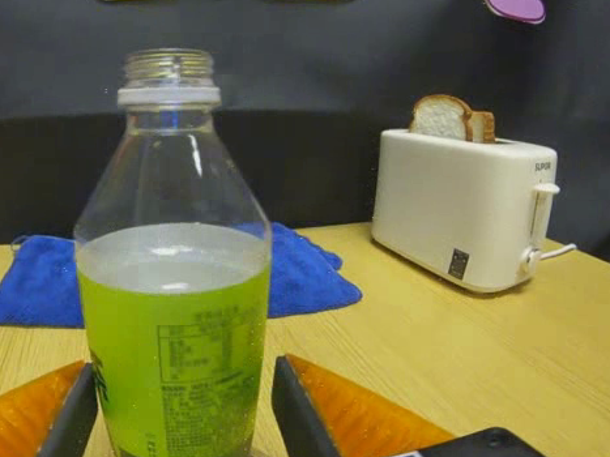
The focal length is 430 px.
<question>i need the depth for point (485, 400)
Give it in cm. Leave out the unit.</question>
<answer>23.7</answer>
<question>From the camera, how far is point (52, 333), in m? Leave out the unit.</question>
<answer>0.259</answer>
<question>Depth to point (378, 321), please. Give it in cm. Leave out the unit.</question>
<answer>33.6</answer>
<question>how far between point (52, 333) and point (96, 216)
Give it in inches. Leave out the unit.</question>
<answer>9.0</answer>
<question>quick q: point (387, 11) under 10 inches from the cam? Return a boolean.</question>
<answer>false</answer>
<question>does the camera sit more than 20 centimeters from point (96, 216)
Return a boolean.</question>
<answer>false</answer>
